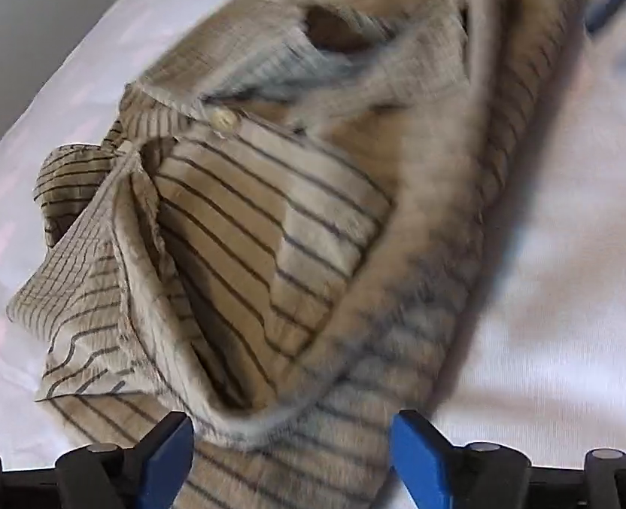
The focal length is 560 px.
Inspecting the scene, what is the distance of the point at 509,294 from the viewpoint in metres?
0.19

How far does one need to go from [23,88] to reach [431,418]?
74.68 inches

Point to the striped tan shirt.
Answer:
(294, 207)

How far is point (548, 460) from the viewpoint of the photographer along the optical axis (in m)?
0.15

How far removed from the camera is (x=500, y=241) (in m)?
0.20

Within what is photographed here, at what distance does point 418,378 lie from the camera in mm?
173

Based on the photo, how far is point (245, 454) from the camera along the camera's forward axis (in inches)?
7.21

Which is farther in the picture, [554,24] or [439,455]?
[554,24]

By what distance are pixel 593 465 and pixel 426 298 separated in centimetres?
9.7

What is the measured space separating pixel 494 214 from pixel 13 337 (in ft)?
1.22

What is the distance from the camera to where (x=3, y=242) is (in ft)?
1.84

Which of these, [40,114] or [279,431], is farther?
[40,114]

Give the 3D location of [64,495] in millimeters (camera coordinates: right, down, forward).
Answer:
(-39, 38, 77)

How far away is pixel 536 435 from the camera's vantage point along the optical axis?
155 millimetres

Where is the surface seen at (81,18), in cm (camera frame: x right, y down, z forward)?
(-79.6, -83.6, 172.8)

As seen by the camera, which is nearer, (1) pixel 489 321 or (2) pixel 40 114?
(1) pixel 489 321

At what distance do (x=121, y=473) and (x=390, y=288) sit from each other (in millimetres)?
104

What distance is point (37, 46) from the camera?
5.437 feet
